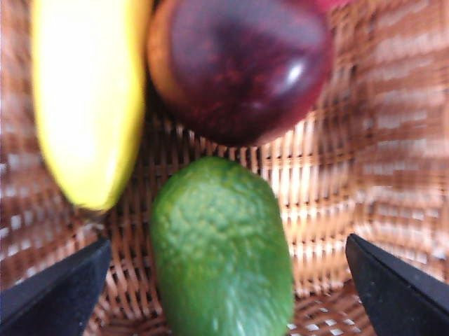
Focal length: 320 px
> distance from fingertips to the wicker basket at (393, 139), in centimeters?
8.5
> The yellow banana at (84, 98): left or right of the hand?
left
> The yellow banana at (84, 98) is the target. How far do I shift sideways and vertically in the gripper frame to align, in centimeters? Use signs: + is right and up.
(-5.1, 5.5)
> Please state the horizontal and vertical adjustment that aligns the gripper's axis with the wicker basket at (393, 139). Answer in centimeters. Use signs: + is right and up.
(7.1, 3.3)
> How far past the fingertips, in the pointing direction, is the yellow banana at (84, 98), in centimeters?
0.7
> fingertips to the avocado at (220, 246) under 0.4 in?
no
